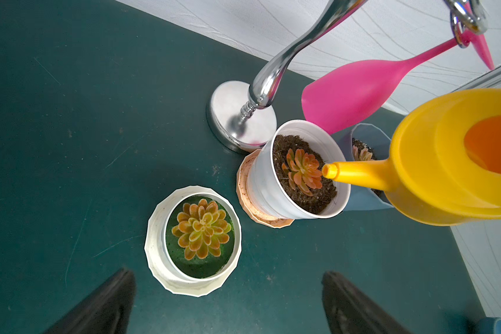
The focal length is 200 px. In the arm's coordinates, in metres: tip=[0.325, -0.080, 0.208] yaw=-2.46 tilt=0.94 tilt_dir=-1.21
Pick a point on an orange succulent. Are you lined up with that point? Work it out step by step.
Orange succulent: at (302, 170)
Where the gripper would land, going straight down: (181, 270)
Gap right in the image: about 0.143 m
Gap up in the image: about 0.111 m
Image right, in the arm's axes = (cos(yaw), sin(yaw)) = (cos(-2.46), sin(-2.46)) = (-0.777, -0.630)
Image up, in the arm's axes = (-sin(yaw), cos(yaw)) = (0.630, -0.777)
Move = gap right * image right + gap up * image up = 0.143 * (-0.777, -0.630) + 0.111 * (0.630, -0.777) = (-0.041, -0.176) m
Target = tip + move = (0.325, -0.080) + (-0.041, -0.176) = (0.284, -0.256) m
Distance to move = sqrt((-0.041)^2 + (-0.176)^2) = 0.181 m
Lined up (within 0.02 m)? 0.181 >= 0.02, so no
